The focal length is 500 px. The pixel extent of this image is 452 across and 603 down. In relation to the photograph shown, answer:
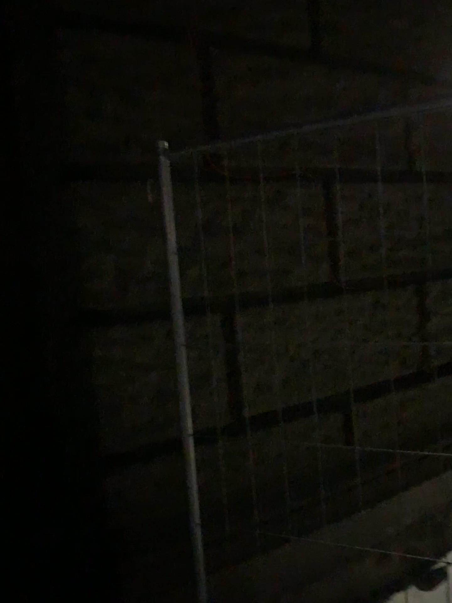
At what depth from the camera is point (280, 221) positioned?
2107mm

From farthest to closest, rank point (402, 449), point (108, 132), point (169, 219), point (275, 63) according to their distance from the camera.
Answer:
1. point (402, 449)
2. point (275, 63)
3. point (108, 132)
4. point (169, 219)

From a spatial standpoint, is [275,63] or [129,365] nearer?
[129,365]

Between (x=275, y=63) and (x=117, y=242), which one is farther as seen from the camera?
(x=275, y=63)

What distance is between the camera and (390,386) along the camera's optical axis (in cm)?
252

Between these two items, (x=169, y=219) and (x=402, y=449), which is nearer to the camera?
(x=169, y=219)

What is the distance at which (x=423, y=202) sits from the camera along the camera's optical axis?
8.57 ft

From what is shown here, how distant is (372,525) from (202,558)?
87 centimetres

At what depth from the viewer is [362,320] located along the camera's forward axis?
2.37 metres

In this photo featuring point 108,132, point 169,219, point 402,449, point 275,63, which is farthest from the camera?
point 402,449

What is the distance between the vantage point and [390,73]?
8.19 ft

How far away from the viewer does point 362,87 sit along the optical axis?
238 centimetres

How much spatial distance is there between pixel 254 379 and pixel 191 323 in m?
0.37

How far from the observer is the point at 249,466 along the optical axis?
2.06 m

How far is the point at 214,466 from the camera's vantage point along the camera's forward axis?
1981 millimetres

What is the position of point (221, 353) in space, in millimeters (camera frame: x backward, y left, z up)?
(-1995, 15, -232)

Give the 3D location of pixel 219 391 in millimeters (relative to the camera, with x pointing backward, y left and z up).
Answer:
(-2010, 24, -384)

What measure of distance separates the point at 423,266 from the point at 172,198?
147 cm

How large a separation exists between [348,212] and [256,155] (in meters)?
0.54

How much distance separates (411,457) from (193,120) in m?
1.95

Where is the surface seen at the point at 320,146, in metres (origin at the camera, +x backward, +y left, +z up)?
(-2.23, -0.42, 0.66)

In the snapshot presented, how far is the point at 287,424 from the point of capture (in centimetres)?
216

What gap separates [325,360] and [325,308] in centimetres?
23
